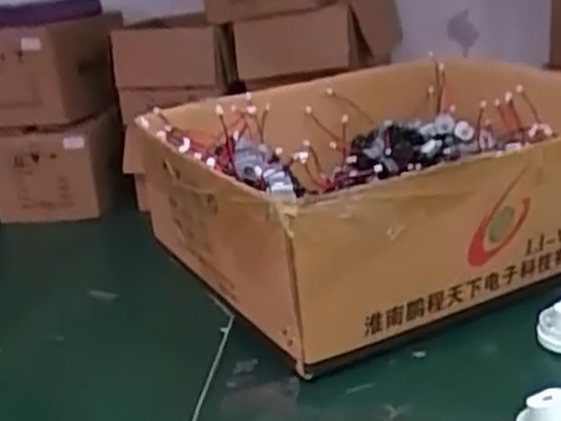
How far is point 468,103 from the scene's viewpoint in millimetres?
837

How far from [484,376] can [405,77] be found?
0.407m

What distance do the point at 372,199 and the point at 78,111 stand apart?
2.531 meters

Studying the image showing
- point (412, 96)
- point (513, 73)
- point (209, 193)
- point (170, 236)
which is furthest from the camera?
point (412, 96)

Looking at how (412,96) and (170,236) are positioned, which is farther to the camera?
(412,96)

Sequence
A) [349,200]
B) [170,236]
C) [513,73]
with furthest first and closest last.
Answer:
[513,73] > [170,236] > [349,200]

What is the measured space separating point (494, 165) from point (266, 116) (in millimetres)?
294

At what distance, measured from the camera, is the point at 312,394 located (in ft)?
1.622

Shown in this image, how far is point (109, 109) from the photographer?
2.877m

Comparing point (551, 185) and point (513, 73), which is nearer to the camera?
point (551, 185)

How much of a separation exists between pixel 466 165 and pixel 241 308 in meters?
0.189

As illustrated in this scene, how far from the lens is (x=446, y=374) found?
0.495 metres

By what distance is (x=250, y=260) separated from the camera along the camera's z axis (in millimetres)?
517

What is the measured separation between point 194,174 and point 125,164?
2348 mm

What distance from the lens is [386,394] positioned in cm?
49.1

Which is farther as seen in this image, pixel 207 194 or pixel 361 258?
pixel 207 194

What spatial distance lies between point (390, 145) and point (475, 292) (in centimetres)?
28.2

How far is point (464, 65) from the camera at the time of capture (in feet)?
2.614

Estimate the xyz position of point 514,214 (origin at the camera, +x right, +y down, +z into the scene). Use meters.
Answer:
(0.163, 0.003, 0.541)

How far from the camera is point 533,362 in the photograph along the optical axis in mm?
501

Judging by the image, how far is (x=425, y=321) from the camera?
1.744 ft

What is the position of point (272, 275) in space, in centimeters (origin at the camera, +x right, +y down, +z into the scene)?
(-0.5, 4.0, 48.8)

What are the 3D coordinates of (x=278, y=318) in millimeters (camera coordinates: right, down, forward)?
(-1, 70, 505)
